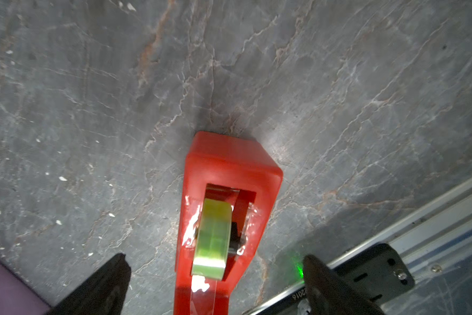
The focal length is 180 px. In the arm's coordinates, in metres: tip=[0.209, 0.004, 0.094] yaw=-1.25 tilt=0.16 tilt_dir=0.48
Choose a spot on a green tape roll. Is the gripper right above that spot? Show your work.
Green tape roll: pixel (213, 240)
Spot straight below the gripper: (214, 240)
Offset right in the image: about -0.001 m
Offset up in the image: about -0.001 m
Image right, in the arm's axes = (cos(yaw), sin(yaw)) = (cos(-1.25), sin(-1.25)) = (0.315, -0.949)
Image up, in the arm's axes = (-sin(yaw), cos(yaw)) = (0.949, 0.315)
Move = offset right * image right + offset up * image up = -0.001 * (0.315, -0.949) + (-0.001) * (0.949, 0.315) = (-0.001, 0.001) m
New position = tip + move = (0.209, 0.004) + (-0.001, 0.001) = (0.208, 0.005) m
Distance to move = sqrt((-0.001)^2 + 0.001^2) = 0.001 m
Lined up (within 0.02 m)? 0.001 < 0.02, so yes
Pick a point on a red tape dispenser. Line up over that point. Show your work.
Red tape dispenser: pixel (232, 174)
Spot straight below the gripper: (214, 240)
Offset right in the image: about 0.010 m
Offset up in the image: about 0.038 m
Image right, in the arm's axes = (cos(yaw), sin(yaw)) = (cos(-1.25), sin(-1.25)) = (0.315, -0.949)
Image up, in the arm's axes = (-sin(yaw), cos(yaw)) = (0.949, 0.315)
Move = offset right * image right + offset up * image up = 0.010 * (0.315, -0.949) + 0.038 * (0.949, 0.315) = (0.039, 0.002) m
New position = tip + move = (0.209, 0.004) + (0.039, 0.002) = (0.248, 0.006) m
Distance to move = sqrt(0.039^2 + 0.002^2) = 0.039 m
Lined up to begin with (within 0.02 m)? 0.039 >= 0.02, so no
